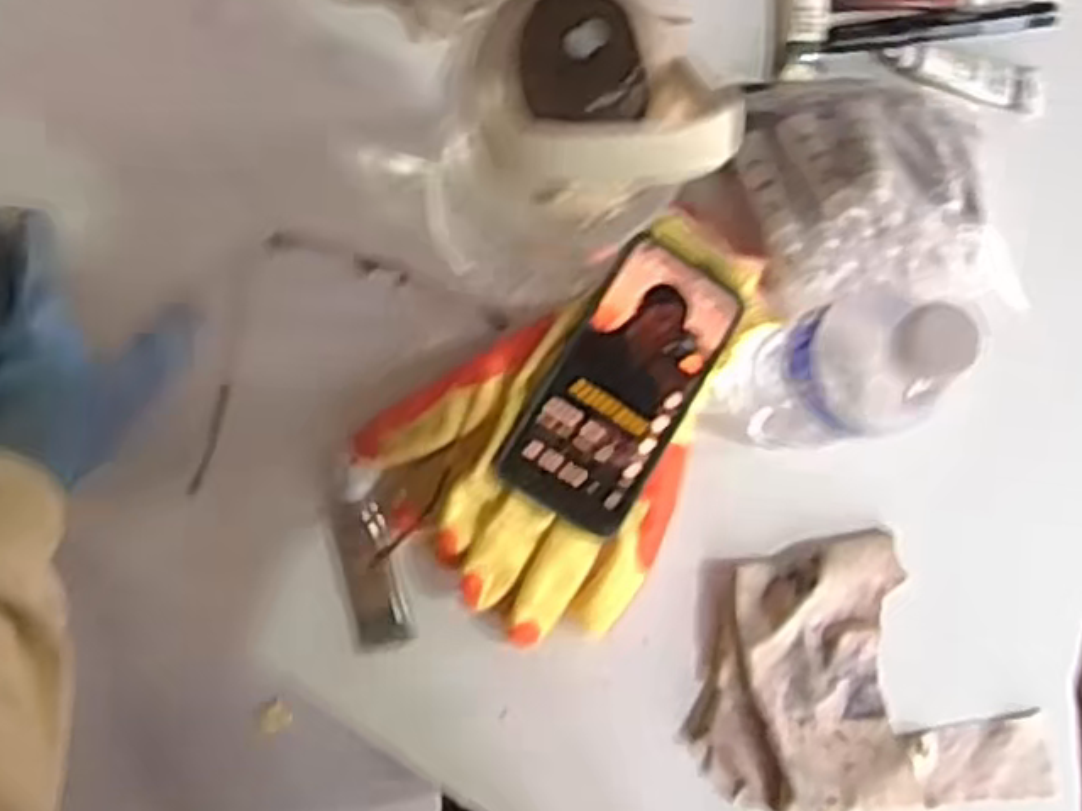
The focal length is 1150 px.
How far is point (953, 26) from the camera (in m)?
0.660
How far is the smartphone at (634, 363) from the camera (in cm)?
62.1
